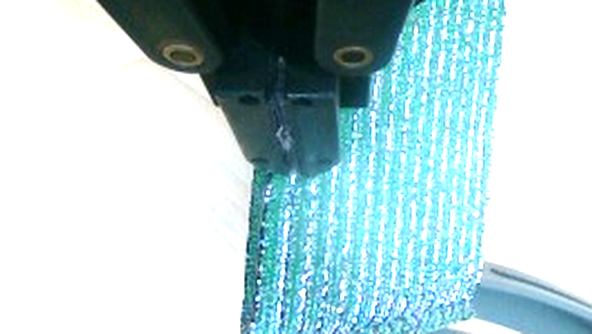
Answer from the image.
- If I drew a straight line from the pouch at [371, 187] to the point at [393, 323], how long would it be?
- 0.05 m
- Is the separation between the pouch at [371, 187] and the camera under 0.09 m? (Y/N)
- N
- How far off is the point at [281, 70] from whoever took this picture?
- 0.08 m
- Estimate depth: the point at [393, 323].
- 0.15 m
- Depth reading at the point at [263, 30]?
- 0.08 m
